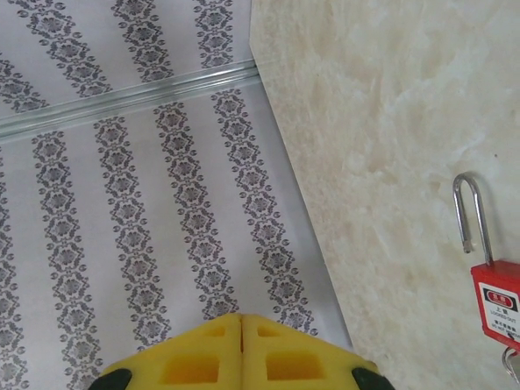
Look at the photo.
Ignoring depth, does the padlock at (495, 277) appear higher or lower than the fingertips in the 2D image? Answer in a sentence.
The padlock at (495, 277) is higher in the 2D image.

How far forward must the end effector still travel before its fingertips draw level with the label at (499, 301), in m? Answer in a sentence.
Measured along the approach axis, the fingertips are short of the label at (499, 301) by 0.085 m.

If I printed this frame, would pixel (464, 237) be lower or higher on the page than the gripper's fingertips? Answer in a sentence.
Pixel (464, 237) is higher in the frame.

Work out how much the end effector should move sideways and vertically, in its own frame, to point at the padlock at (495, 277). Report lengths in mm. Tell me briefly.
It's 149 mm right and 54 mm down.

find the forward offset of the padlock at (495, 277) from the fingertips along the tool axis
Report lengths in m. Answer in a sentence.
Along the tool axis, the padlock at (495, 277) sits beyond the tool tip by 0.090 m.

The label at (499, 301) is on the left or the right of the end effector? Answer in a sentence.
To reach the label at (499, 301), the hand has to go right.

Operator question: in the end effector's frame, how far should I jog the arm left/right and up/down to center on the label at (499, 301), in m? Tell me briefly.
Move the gripper 0.152 m right and 0.067 m down.

